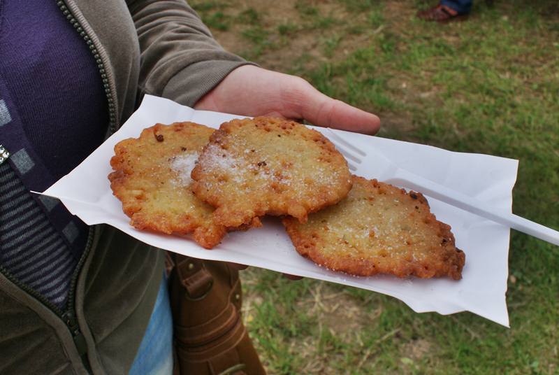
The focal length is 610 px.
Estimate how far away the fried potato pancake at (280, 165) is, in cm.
39.5
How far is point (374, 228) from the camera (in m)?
0.361
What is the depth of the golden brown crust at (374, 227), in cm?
37.0
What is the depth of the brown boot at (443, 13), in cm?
330.0
